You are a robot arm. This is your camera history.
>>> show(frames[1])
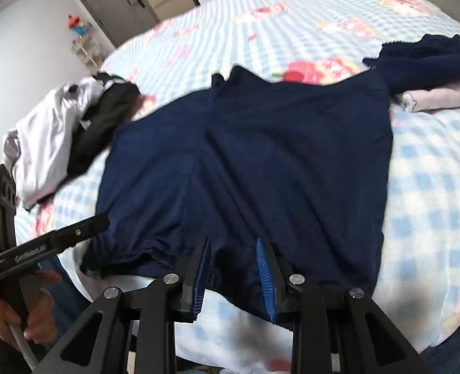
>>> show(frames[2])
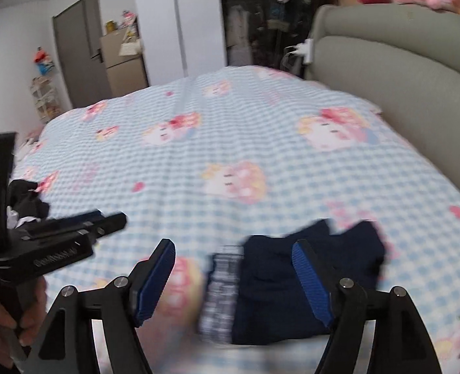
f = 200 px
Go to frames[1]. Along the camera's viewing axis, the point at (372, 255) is 9.6cm out.
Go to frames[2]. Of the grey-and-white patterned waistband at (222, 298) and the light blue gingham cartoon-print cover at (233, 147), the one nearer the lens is the grey-and-white patterned waistband.
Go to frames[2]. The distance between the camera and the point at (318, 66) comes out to 92.5cm.
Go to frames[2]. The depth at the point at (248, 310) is 19.6cm.
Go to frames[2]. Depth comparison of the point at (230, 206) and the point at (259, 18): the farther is the point at (259, 18).
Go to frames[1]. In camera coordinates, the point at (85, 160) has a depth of 31.1cm.
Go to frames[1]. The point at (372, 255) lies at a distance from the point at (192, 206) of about 14.5cm.
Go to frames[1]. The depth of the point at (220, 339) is 12.0cm.
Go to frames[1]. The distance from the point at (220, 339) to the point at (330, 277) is 9.4cm.
